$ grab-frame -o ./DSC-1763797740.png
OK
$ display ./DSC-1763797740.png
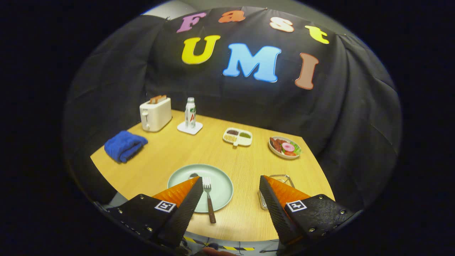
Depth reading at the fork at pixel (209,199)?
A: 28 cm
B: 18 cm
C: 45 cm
A
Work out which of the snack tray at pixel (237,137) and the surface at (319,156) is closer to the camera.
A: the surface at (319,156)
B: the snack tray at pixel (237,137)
B
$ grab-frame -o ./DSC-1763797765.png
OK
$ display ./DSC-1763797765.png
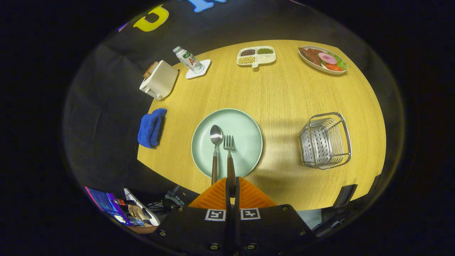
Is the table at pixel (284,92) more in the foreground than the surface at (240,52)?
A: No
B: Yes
B
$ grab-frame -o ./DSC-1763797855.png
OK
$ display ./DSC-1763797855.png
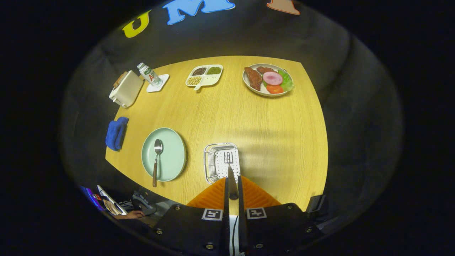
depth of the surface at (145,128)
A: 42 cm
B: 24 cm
A
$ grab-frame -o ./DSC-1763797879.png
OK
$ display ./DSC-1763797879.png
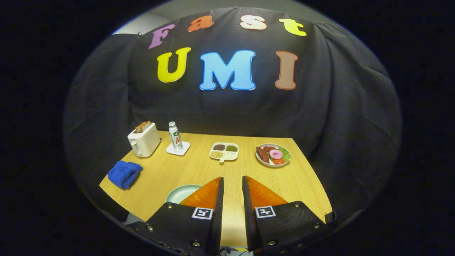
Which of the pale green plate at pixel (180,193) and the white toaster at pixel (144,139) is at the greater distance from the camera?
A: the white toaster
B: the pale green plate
A
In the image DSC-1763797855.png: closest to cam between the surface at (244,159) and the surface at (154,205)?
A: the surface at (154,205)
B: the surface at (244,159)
B
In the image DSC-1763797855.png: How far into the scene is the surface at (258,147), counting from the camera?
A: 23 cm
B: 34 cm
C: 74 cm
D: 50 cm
B
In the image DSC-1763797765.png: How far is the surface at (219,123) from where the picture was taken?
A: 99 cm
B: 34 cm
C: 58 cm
B
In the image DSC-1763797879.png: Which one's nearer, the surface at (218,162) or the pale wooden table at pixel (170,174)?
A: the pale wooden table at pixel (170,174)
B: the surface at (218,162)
A
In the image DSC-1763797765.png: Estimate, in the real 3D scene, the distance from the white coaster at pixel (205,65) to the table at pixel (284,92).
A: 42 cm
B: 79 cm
A
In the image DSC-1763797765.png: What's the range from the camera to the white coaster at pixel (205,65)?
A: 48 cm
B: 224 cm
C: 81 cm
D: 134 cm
A
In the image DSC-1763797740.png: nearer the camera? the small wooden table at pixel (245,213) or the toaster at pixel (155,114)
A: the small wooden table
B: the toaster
A
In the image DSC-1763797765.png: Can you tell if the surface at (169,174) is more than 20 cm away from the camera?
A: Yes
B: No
A
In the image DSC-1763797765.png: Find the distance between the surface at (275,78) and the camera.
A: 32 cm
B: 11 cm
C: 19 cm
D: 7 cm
A
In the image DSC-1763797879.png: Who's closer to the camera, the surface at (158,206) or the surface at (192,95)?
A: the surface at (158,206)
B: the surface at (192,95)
A
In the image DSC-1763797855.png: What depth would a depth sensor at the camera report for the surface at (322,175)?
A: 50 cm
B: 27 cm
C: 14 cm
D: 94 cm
B
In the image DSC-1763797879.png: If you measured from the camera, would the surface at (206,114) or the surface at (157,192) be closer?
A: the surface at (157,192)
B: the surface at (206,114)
A
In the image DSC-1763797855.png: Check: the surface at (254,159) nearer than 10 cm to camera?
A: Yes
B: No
B
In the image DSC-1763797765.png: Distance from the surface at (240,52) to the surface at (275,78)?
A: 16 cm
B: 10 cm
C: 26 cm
C
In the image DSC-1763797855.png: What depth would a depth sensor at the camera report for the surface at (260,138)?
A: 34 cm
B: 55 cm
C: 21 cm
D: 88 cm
A
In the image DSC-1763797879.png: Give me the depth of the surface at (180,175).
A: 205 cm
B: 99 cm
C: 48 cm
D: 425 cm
C
